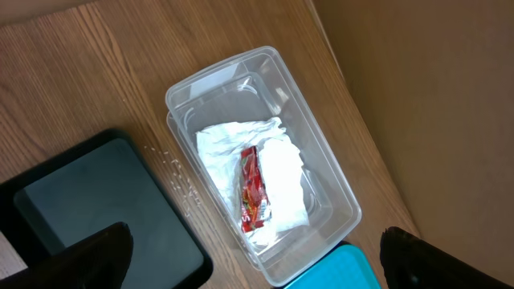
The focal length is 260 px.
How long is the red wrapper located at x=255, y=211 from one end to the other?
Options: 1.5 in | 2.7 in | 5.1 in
5.1 in
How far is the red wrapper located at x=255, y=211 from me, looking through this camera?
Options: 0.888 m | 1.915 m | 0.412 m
0.412 m
